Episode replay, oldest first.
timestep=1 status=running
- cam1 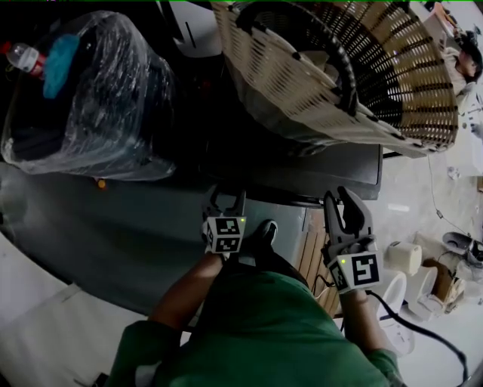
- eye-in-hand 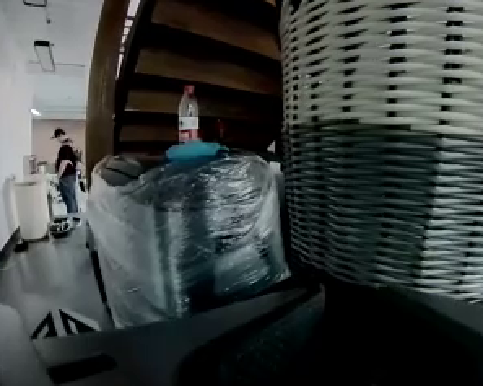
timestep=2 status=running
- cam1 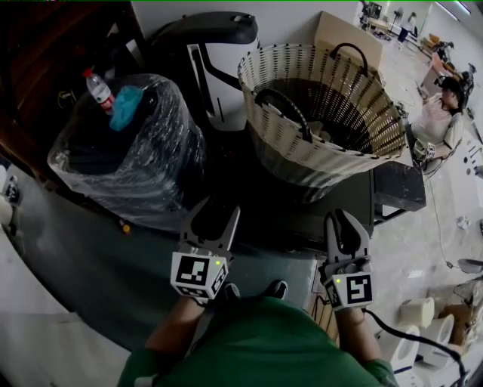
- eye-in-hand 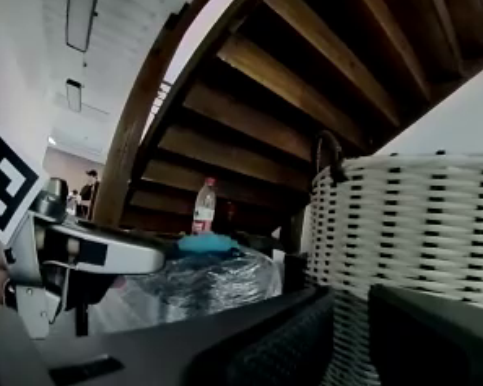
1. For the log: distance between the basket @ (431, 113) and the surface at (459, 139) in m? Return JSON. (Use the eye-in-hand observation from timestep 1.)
{"value_m": 0.026}
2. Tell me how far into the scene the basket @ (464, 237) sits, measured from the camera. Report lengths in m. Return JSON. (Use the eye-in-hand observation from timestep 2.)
{"value_m": 0.127}
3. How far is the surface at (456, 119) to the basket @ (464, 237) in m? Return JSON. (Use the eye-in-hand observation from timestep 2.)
{"value_m": 1.611}
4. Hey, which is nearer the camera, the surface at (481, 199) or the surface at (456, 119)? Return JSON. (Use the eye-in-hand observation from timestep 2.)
{"value": "surface at (481, 199)"}
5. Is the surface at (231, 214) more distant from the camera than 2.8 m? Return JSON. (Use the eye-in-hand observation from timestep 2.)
{"value": false}
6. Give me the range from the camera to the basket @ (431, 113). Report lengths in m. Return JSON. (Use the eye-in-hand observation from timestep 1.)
{"value_m": 0.119}
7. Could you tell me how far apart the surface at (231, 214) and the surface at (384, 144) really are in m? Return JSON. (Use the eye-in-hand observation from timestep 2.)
{"value_m": 1.202}
